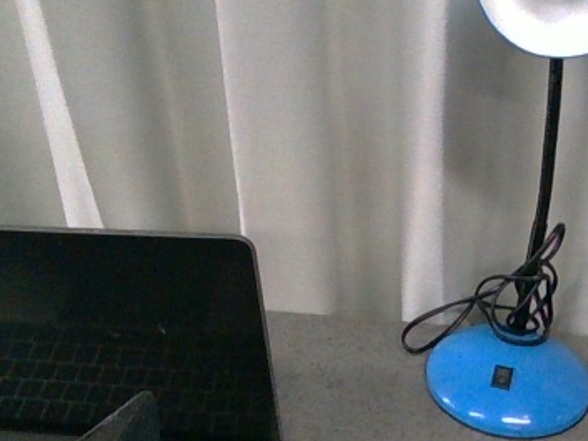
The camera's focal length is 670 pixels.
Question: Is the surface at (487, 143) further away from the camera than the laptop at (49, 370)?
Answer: Yes

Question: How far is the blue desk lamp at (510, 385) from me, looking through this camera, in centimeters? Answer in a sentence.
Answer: Measured from the camera, the blue desk lamp at (510, 385) is 50 cm away.

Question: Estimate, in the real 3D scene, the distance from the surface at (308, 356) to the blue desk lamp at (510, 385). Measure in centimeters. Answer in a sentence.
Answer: The vector from the surface at (308, 356) to the blue desk lamp at (510, 385) has a length of 18 cm.

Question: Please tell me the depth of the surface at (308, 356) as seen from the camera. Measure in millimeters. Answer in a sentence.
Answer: Seen from the camera, the surface at (308, 356) lies at a depth of 594 mm.

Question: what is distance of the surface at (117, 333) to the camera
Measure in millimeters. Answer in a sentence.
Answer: The distance from the camera to the surface at (117, 333) is 400 mm.

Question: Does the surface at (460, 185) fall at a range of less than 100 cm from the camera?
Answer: Yes

